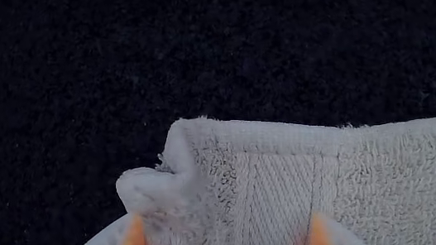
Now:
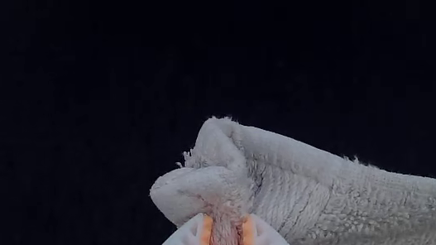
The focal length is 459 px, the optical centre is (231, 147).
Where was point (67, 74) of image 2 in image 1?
out of view
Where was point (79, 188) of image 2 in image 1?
out of view
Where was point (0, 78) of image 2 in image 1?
out of view
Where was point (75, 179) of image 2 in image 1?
out of view
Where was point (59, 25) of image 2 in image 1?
out of view
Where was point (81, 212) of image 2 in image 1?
out of view
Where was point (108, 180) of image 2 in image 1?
out of view
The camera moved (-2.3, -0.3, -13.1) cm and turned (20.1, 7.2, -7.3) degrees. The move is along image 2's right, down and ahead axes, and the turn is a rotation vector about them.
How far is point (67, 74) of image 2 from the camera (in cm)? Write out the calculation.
Match in image 1: out of view, so can't triangulate
Depth by eye ~ 28.3 cm
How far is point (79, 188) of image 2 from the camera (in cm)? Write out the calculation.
Match in image 1: out of view, so can't triangulate
Depth by eye ~ 24.5 cm
